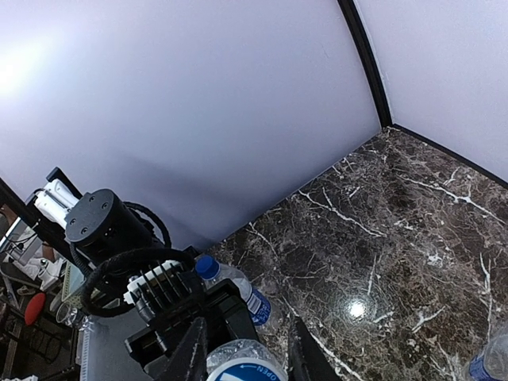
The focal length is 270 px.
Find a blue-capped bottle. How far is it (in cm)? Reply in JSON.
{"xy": [265, 313], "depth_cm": 43.2}
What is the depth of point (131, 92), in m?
0.537
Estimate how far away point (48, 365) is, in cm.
173.4
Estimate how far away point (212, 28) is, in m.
0.525
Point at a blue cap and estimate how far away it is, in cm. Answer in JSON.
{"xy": [207, 266], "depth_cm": 35.9}
